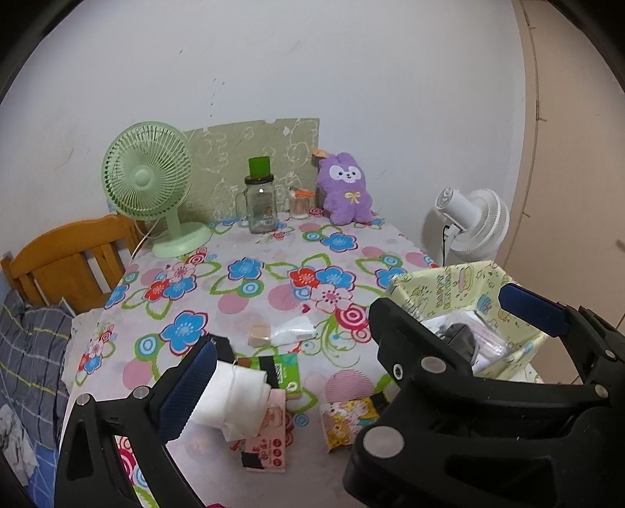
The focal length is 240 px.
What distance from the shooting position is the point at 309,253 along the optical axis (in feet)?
1.663

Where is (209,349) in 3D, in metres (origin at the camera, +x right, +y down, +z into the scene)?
(-0.049, 0.036, 0.102)

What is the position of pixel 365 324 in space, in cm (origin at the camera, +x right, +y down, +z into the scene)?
(7.3, 7.5, 34.0)

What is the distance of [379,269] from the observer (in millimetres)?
457

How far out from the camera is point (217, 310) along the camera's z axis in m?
0.362

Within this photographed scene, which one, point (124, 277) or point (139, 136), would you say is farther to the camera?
point (124, 277)

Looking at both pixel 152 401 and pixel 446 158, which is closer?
pixel 152 401

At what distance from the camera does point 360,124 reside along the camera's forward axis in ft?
2.034

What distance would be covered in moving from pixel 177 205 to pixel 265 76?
0.418 meters

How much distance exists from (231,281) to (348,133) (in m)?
0.543

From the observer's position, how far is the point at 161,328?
324 millimetres

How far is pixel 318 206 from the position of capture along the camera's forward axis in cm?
73.8

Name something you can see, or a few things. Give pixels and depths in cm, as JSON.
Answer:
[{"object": "white rolled cloth", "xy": [234, 402], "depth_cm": 19.7}, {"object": "pink pack", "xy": [270, 437], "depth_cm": 19.4}, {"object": "green tissue pack", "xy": [277, 371], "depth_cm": 25.0}]

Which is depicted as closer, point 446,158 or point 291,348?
point 291,348

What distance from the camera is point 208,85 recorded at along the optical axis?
44.7 centimetres

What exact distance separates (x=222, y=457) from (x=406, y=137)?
2.966 ft

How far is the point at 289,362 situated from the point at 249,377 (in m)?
0.054

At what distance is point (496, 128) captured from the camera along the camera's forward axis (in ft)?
2.274
